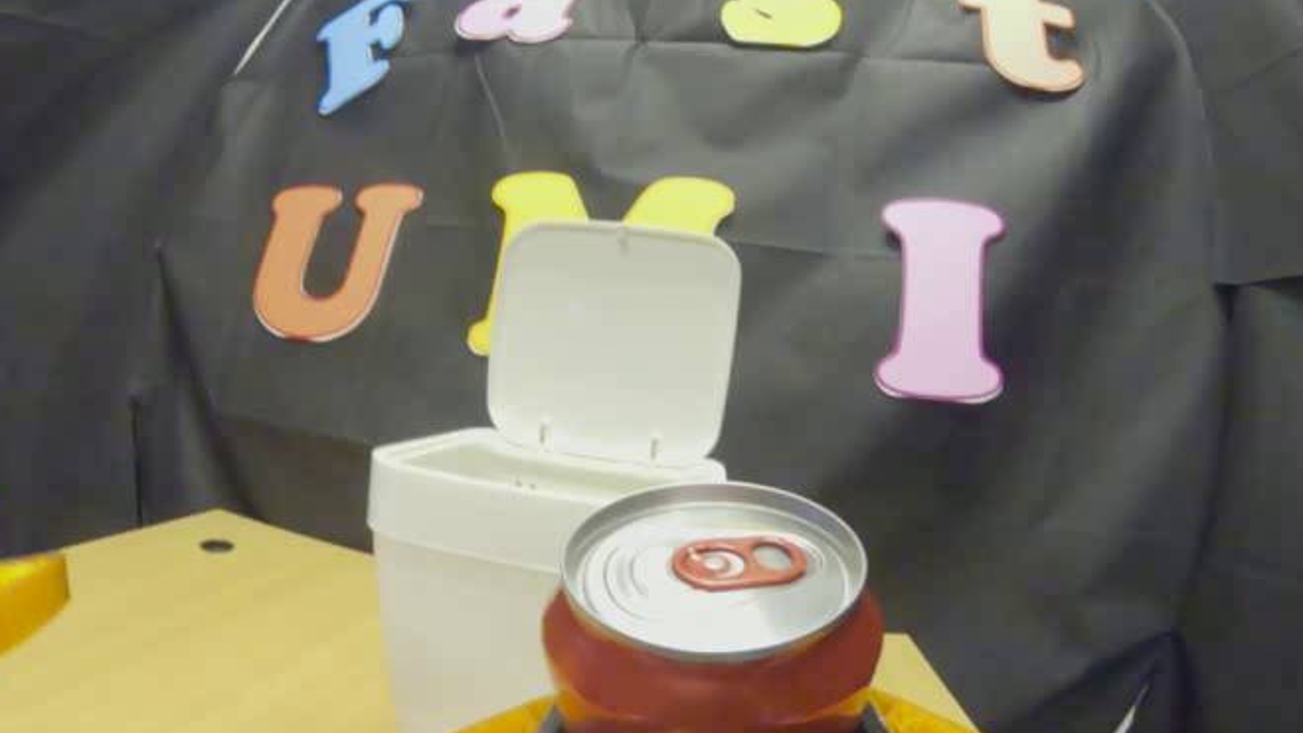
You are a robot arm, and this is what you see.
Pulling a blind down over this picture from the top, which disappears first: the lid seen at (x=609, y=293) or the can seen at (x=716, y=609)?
the lid
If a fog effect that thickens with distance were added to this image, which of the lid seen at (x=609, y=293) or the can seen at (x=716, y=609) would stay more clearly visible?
the can
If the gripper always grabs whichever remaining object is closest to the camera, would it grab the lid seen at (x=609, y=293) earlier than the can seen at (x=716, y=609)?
no
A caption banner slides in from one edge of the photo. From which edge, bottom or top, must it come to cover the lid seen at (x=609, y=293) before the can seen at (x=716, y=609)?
top
